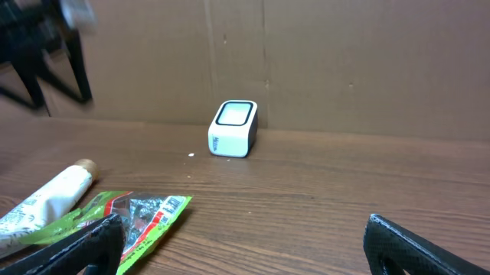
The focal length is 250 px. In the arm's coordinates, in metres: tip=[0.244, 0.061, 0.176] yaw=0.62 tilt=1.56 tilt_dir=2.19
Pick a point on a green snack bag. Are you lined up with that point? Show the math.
Green snack bag: at (148, 211)
Going straight down, the gripper lands: below the picture
Error right in the picture ≈ -0.147 m
Error up in the picture ≈ 0.201 m
Picture right, in the arm's axes = (cos(yaw), sin(yaw)) = (cos(0.62), sin(0.62)) = (0.814, 0.581)
Picture up, in the arm's axes = (-sin(yaw), cos(yaw)) = (-0.581, 0.814)
Move = error right × picture right + error up × picture up = -0.147 × (0.814, 0.581) + 0.201 × (-0.581, 0.814) = (-0.236, 0.078) m
New position = tip + move = (0.244, 0.061) + (-0.236, 0.078) = (0.008, 0.139) m
Distance to move = √((-0.236)² + 0.078²) = 0.249 m
Lined up (within 0.02 m)? 0.249 ≥ 0.02, so no
